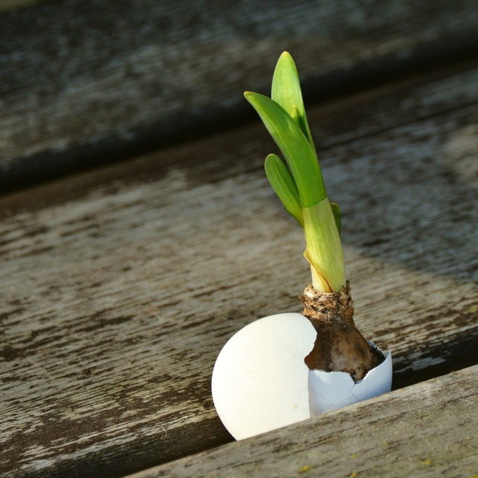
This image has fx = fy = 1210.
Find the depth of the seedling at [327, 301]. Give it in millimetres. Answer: It's about 372 mm away.
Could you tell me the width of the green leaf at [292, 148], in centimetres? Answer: About 0.9 cm.
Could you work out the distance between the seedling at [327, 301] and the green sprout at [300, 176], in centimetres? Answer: Straight line: 4.1 cm.
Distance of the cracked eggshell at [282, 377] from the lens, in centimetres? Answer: 37.2 cm, roughly.
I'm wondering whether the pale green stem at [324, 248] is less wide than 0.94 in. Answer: Yes.
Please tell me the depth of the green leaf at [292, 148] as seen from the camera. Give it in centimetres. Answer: It's roughly 35.1 cm from the lens.
